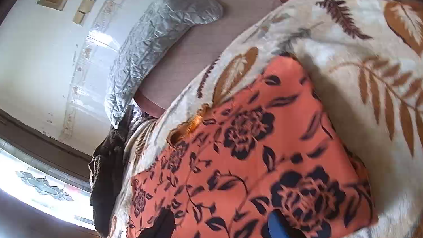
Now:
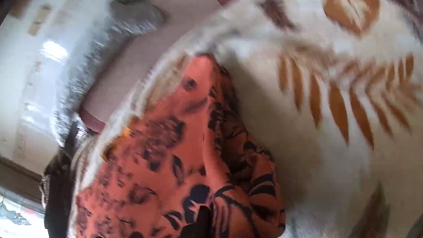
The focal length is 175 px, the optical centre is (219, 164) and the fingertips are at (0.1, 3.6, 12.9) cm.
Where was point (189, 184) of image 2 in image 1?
[279, 171]
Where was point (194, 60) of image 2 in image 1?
[275, 57]
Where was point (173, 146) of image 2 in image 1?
[262, 136]
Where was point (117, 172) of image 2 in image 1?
[189, 158]
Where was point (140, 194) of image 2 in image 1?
[223, 181]
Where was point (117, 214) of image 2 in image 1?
[189, 199]
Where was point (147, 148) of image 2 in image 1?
[230, 137]
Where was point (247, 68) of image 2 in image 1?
[327, 72]
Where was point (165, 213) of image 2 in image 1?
[252, 199]
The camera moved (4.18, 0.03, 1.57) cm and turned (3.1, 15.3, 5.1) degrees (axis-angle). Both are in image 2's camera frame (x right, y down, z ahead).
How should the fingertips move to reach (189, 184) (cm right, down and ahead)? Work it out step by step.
Match in image 1: (279, 171)
Lens distortion: too large to triangulate
Estimated depth ≈ 13.9 cm
Right of the camera = (x - centre x) * depth / focal length = (189 - 219) * 13.9 / 175 = -2.4 cm
Down from the camera = (y - centre y) * depth / focal length = (184 - 164) * 13.9 / 175 = 1.6 cm
From the fingertips = (right, down, depth) - fingertips = (-2.4, 1.6, 13.9) - (0.1, 3.6, 12.9) = (-2.5, -2.0, 1.0) cm
Between the fingers? maybe
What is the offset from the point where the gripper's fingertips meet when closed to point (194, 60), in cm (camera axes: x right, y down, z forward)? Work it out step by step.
Match in image 1: (275, 57)
Lens distortion: too large to triangulate
Estimated depth ≈ 20.4 cm
Right of the camera ≈ -3.4 cm
Down from the camera ≈ -14.0 cm
From the fingertips = (right, down, depth) - fingertips = (-3.4, -14.0, 20.4) - (0.1, 3.6, 12.9) = (-3.5, -17.6, 7.5) cm
Between the fingers? no
